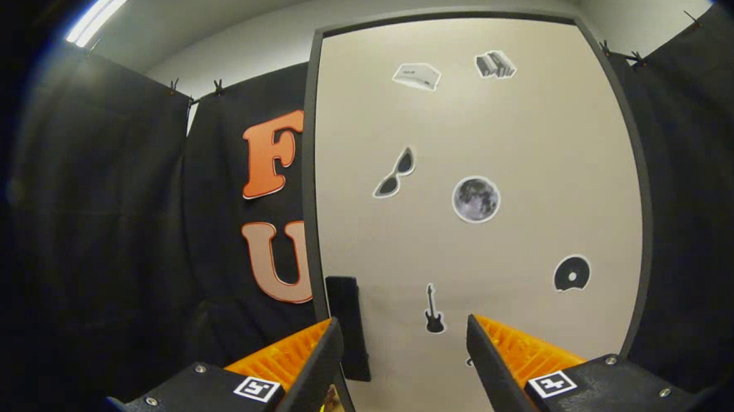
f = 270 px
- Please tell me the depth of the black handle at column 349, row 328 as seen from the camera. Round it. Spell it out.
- twenty-seven centimetres
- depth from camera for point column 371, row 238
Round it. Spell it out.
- twenty-seven centimetres
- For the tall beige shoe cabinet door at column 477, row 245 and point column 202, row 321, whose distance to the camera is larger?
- point column 202, row 321
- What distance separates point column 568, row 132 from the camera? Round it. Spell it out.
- twenty-one centimetres
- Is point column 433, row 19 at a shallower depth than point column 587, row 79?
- nope
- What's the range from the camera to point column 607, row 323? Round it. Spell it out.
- eighteen centimetres
